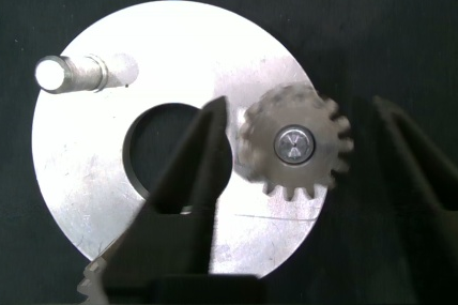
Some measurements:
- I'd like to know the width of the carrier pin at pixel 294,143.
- About 1.3 centimeters.
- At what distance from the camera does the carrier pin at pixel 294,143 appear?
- About 11.4 centimeters.
